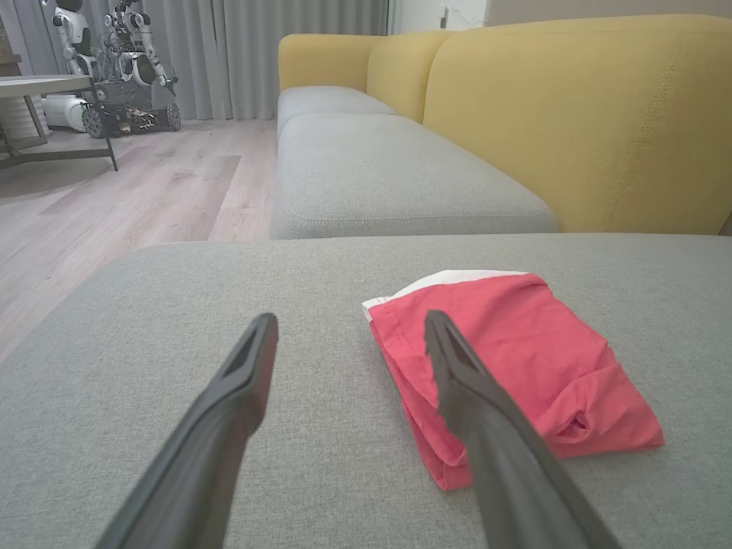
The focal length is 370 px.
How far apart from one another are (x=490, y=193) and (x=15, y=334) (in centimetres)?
113.5

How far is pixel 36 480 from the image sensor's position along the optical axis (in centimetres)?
20.5

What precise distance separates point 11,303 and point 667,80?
1.525m

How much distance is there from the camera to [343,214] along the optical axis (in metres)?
0.671

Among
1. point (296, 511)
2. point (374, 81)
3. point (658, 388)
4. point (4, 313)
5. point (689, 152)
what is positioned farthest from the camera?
point (374, 81)

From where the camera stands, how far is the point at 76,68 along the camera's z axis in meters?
2.733

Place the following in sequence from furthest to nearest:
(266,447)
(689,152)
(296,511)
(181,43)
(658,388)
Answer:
(181,43) > (689,152) > (658,388) > (266,447) > (296,511)

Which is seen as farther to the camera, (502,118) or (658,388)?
(502,118)

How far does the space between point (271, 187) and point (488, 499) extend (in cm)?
187.3

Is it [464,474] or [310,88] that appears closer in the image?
[464,474]

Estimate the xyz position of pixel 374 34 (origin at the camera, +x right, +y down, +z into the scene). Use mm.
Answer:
(70, -2156, 3406)

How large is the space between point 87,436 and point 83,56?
3.676 m

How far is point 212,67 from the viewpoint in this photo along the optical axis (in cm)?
328.2

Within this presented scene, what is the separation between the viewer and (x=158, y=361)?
0.950 ft

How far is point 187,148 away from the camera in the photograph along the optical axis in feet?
8.054

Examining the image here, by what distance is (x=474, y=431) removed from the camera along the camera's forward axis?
7.6 centimetres

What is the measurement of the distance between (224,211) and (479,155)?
1005 millimetres

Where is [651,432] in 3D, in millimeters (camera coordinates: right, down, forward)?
(179, 99, 231)

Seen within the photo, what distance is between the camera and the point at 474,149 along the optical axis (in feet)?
3.866

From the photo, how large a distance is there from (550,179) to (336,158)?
18.96 inches

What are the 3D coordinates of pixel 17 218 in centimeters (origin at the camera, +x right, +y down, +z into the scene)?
(-139.8, -22.8, 139.7)

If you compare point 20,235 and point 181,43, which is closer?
point 20,235

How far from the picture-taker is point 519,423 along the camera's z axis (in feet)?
0.228
